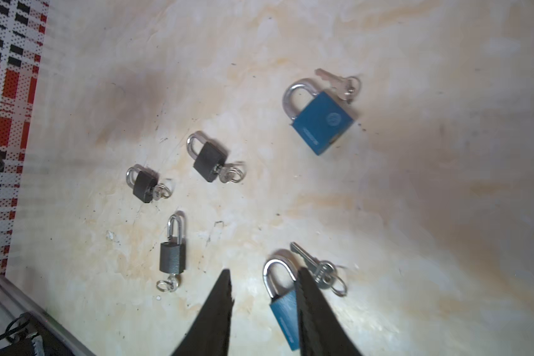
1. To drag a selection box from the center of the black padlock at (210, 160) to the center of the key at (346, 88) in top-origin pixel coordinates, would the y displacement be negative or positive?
negative
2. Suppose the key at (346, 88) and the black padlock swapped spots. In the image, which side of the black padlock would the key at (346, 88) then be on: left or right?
left
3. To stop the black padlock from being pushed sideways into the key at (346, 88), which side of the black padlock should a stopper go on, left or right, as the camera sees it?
right
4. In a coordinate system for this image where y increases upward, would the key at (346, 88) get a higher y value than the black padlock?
yes
